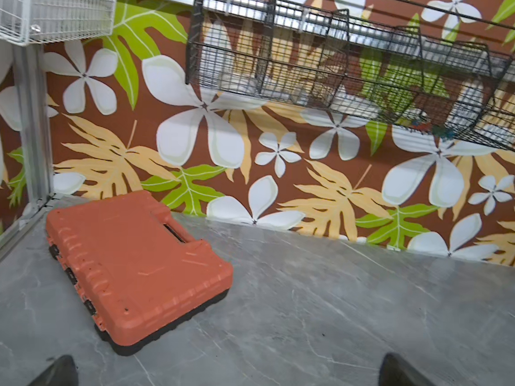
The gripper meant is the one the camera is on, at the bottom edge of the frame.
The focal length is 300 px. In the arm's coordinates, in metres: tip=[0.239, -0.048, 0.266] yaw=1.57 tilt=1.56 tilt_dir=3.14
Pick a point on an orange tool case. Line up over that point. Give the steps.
Orange tool case: pixel (143, 273)
Going straight down, the gripper lands: below the picture
Offset right in the picture ≈ -0.070 m
Offset up in the picture ≈ 0.269 m
Picture right, in the arm's axes = (cos(yaw), sin(yaw)) = (cos(1.57), sin(1.57)) = (0.001, 1.000)
Picture up, in the arm's axes = (-sin(yaw), cos(yaw)) = (-1.000, 0.001)
Move = offset right × picture right + offset up × picture up = -0.070 × (0.001, 1.000) + 0.269 × (-1.000, 0.001) = (-0.269, -0.070) m
Target = tip + move = (0.239, -0.048) + (-0.269, -0.070) = (-0.030, -0.118) m
Length of the move = √((-0.269)² + (-0.070)²) = 0.278 m
Already lined up (within 0.02 m)? 0.278 ≥ 0.02, so no
